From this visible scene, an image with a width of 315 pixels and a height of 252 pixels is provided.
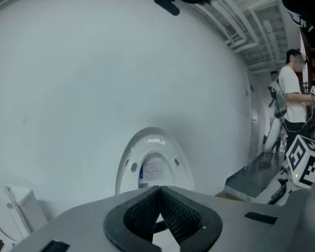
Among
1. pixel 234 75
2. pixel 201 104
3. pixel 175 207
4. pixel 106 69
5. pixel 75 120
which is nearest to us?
pixel 175 207

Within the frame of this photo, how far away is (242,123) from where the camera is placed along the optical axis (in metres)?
1.132

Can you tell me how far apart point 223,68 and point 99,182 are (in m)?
1.667

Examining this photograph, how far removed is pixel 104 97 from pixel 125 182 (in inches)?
16.53

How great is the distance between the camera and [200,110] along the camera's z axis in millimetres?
745

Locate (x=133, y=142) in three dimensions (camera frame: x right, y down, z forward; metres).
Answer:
(-0.113, 0.080, 0.447)

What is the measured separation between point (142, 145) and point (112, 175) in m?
0.238

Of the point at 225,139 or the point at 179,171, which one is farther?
the point at 225,139

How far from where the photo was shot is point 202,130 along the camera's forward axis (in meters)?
0.738

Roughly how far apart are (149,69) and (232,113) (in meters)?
1.062

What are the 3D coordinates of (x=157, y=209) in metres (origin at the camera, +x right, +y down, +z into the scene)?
(0.001, 0.096, 0.086)

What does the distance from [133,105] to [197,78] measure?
0.611 m

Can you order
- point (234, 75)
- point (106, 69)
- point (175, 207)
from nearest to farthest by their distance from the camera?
point (175, 207)
point (106, 69)
point (234, 75)

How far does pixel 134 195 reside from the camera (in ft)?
0.253

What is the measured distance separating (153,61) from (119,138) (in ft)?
1.763

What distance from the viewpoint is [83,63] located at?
0.411 meters

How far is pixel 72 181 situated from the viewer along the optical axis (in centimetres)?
35.0

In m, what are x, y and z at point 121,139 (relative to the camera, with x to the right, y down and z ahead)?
(-0.187, 0.070, 0.481)

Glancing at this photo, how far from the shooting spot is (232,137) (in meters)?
0.959

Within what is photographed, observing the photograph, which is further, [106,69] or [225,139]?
[225,139]

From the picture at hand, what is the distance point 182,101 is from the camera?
2.202ft

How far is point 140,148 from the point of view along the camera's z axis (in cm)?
44.8

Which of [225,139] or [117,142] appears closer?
[117,142]
